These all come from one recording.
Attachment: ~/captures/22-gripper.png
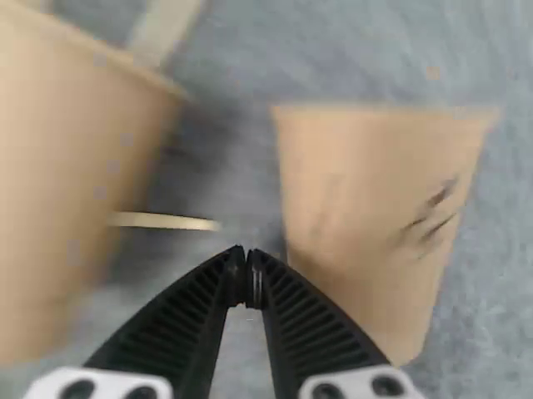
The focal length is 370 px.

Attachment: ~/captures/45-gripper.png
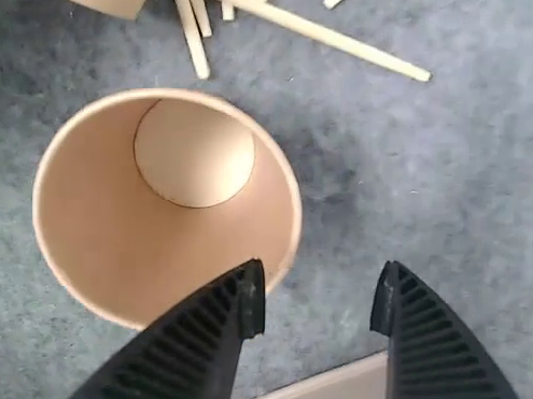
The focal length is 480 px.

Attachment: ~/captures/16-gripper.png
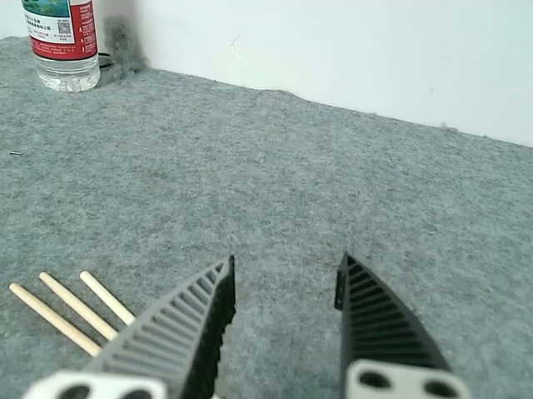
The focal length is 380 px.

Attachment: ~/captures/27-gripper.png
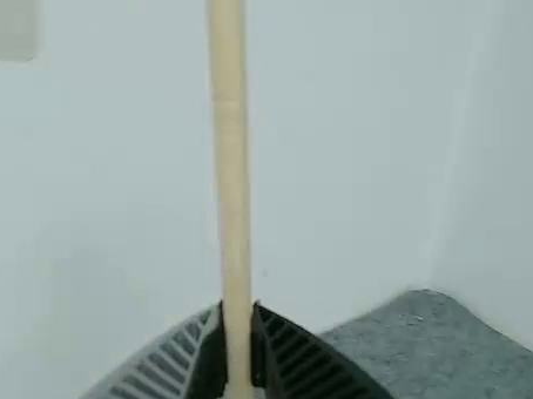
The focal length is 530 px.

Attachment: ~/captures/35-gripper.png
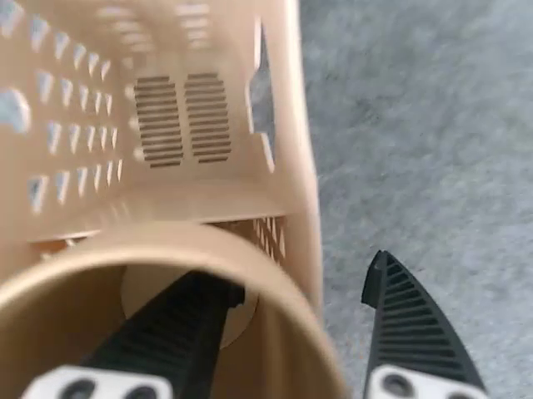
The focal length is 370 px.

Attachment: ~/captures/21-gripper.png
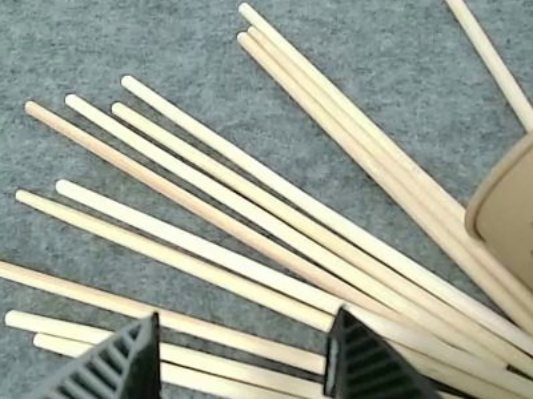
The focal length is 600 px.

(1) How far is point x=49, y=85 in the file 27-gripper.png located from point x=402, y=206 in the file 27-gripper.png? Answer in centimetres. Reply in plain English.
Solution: roughly 43.2 centimetres
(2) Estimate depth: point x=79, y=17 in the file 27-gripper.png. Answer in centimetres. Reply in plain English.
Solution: About 34.2 centimetres from the camera.
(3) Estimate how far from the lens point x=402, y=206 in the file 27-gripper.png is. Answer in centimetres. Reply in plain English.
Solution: 64.2 centimetres, roughly.
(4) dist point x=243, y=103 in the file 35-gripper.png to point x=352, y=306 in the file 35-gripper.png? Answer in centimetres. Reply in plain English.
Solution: roughly 15.4 centimetres
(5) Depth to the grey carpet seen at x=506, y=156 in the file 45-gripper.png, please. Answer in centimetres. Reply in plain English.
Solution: Depth: 23.8 centimetres.
